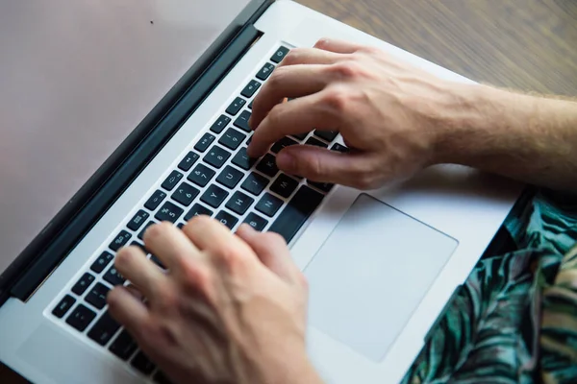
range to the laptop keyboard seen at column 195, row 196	26.1 inches
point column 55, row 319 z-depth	24.9 inches
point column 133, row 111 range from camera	26.7 inches
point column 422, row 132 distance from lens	25.6 inches
